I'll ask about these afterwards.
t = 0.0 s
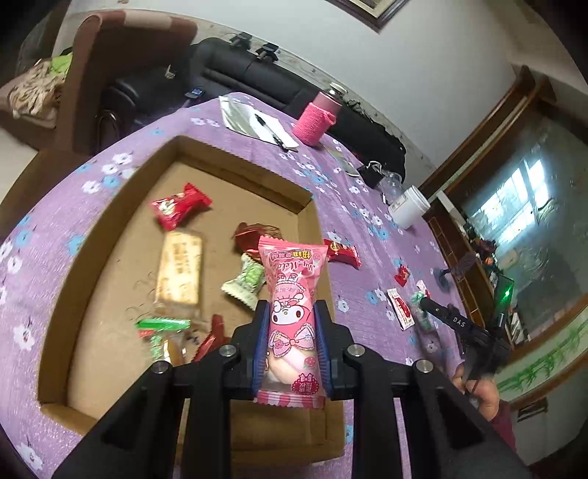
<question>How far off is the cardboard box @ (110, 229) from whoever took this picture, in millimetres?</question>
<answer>Roughly 137 millimetres.</answer>
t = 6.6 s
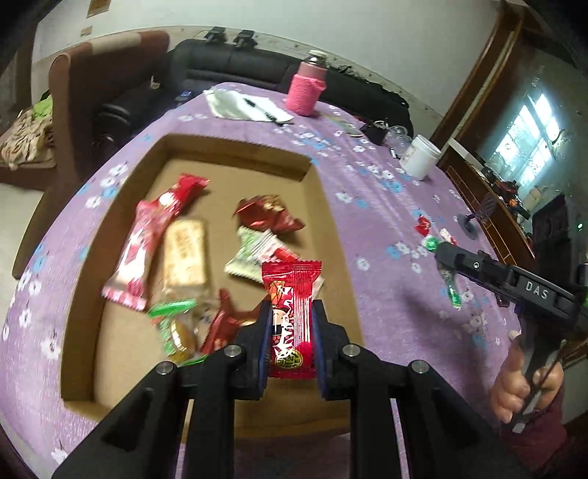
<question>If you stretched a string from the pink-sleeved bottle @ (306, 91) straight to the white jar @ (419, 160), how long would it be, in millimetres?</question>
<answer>Roughly 338 millimetres in a straight line.</answer>
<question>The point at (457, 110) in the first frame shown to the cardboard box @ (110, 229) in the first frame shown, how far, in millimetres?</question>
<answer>Straight line: 2247 millimetres.</answer>
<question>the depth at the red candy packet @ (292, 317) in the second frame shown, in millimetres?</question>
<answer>The camera is 112 millimetres from the red candy packet @ (292, 317) in the second frame shown.</answer>
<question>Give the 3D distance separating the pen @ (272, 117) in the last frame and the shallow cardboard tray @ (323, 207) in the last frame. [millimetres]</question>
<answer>approx 311 millimetres</answer>
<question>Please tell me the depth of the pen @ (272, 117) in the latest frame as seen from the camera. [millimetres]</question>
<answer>Depth: 433 millimetres.</answer>
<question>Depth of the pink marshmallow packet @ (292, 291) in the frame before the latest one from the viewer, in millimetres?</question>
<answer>The depth is 112 millimetres.</answer>
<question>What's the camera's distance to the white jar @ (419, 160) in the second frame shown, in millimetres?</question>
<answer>The white jar @ (419, 160) in the second frame shown sits about 492 millimetres away.</answer>
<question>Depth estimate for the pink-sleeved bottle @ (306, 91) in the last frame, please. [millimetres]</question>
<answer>I'd estimate 465 millimetres.</answer>
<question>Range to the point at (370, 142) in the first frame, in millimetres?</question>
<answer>About 1452 millimetres from the camera.</answer>
